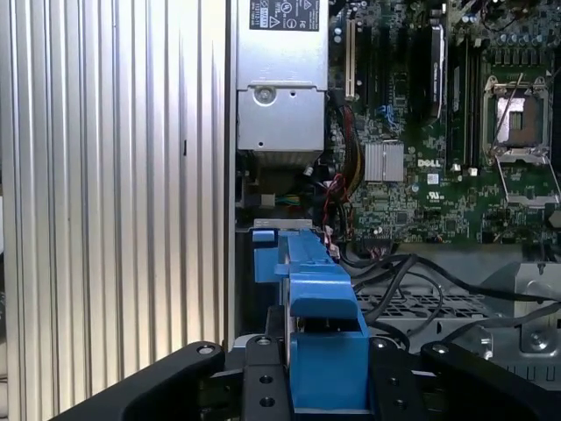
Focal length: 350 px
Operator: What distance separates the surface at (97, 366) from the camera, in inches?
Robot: about 16.4 inches
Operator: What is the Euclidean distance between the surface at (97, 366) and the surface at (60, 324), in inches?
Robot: about 2.7 inches
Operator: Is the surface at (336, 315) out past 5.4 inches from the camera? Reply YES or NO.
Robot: NO
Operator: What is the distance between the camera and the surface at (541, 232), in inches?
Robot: about 15.7 inches
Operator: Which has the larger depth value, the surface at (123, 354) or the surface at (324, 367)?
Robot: the surface at (123, 354)
